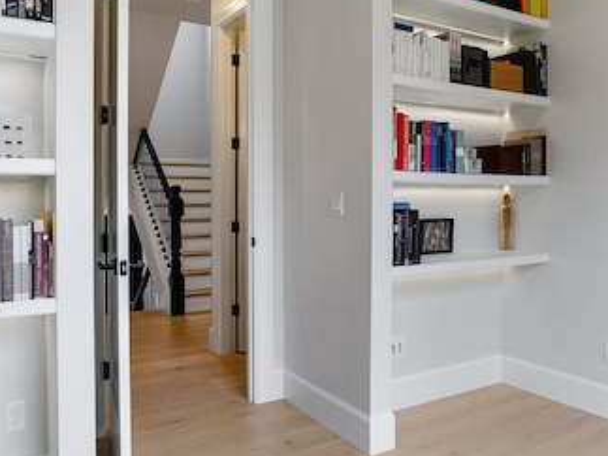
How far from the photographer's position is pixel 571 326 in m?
3.21

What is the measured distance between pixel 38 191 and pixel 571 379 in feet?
9.44

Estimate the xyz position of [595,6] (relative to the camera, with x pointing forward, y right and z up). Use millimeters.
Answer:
(3004, 1601, 1212)

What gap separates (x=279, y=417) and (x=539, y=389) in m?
1.54

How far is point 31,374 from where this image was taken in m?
2.33

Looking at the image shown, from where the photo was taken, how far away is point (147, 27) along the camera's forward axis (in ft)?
19.1

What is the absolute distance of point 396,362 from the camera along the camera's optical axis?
3236 millimetres

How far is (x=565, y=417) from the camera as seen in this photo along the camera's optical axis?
10.0ft

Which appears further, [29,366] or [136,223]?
[136,223]

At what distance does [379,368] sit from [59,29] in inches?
76.0

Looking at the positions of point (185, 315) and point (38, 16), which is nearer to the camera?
point (38, 16)

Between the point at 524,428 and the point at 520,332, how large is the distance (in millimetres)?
747

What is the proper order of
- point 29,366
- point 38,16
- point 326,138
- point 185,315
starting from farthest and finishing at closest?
point 185,315, point 326,138, point 29,366, point 38,16

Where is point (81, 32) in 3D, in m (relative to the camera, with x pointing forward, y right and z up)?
(1.98, -0.75, 0.66)

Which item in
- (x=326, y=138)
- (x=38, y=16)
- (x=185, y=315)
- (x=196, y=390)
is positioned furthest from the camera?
(x=185, y=315)

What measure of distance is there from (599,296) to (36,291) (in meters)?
2.73

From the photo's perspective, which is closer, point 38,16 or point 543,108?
point 38,16

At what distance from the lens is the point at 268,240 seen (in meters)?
3.38

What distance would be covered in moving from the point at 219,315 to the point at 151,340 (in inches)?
30.6

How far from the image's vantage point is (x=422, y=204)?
3345mm

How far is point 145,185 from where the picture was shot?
773cm

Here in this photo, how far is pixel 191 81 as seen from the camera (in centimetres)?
939

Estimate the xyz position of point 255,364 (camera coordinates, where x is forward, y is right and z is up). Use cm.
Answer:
(340, -27, -79)
